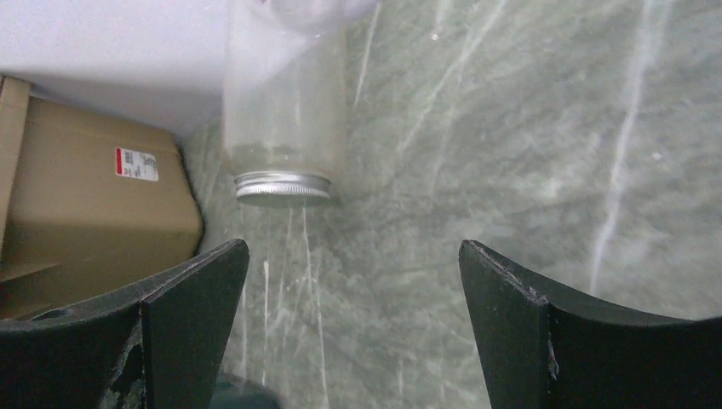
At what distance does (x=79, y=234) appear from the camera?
310 millimetres

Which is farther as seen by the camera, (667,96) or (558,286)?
(667,96)

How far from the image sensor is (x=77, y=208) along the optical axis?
0.310 meters

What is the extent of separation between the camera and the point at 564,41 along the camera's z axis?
143 millimetres

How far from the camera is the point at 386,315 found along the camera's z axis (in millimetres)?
195

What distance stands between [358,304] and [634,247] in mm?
137

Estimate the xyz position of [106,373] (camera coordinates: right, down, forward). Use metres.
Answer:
(-0.050, 0.033, 0.070)

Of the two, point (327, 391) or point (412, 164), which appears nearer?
point (412, 164)

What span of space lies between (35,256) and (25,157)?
88 millimetres

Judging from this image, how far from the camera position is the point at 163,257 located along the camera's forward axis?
0.374m

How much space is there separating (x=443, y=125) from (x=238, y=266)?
0.114m

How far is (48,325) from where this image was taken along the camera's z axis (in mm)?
61

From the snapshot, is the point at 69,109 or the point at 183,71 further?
the point at 69,109

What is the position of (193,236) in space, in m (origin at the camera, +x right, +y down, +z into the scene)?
(-0.180, 0.035, 0.380)

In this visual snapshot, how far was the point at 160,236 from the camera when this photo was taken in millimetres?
356

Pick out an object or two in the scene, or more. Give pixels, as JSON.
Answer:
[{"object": "silver-lidded clear jar", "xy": [285, 111]}]

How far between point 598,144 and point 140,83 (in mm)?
400

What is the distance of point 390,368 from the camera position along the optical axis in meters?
0.189
